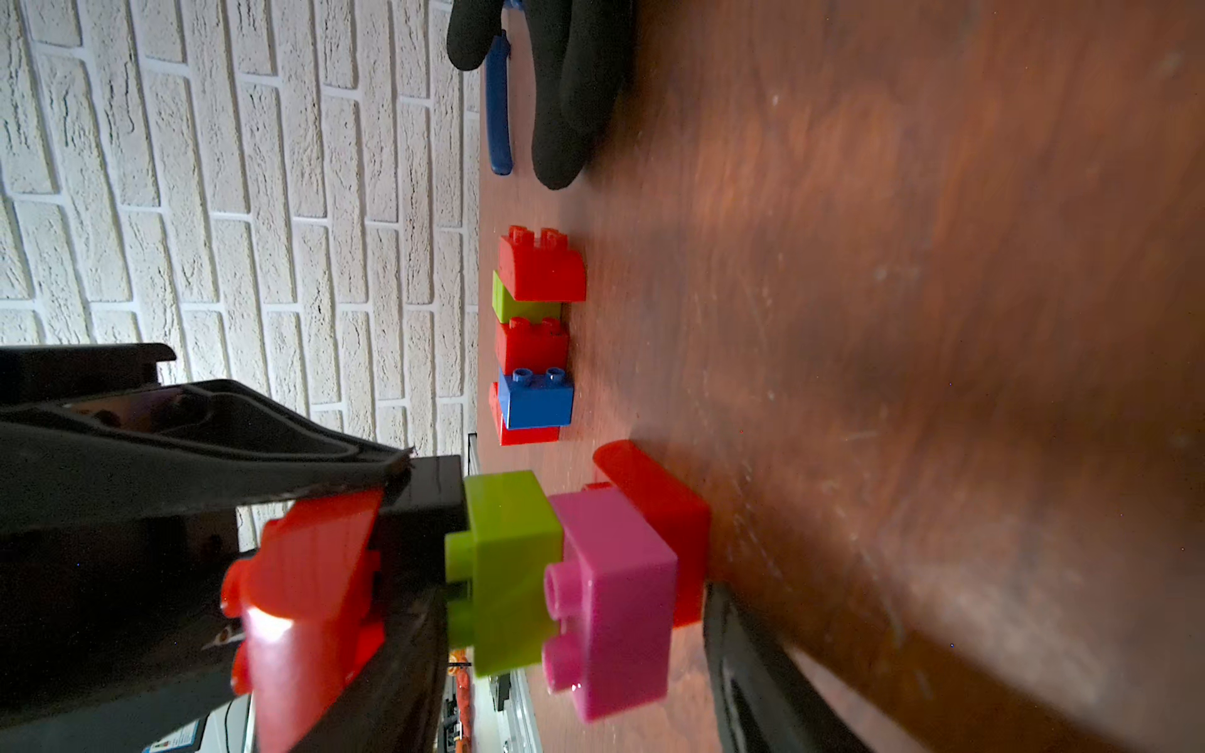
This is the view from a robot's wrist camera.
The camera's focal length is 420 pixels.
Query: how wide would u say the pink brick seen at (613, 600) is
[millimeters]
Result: ~25 millimeters
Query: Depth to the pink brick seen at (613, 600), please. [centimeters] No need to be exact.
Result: ~8 centimeters
